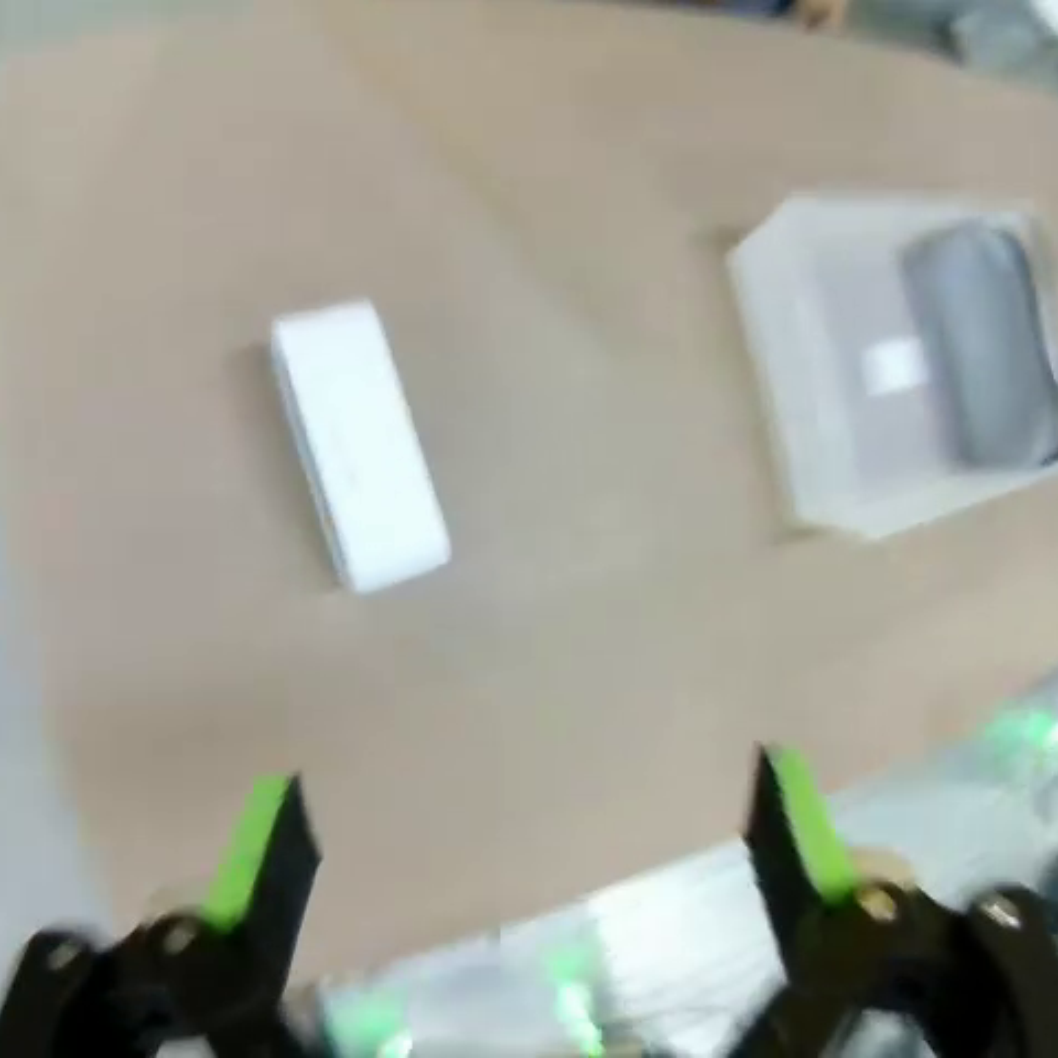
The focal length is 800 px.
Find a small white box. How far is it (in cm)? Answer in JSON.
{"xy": [340, 386], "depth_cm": 36.5}
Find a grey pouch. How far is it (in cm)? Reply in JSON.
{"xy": [1006, 406], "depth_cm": 49.6}
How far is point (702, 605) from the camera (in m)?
0.491
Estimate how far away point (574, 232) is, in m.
0.471
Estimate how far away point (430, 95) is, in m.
0.447
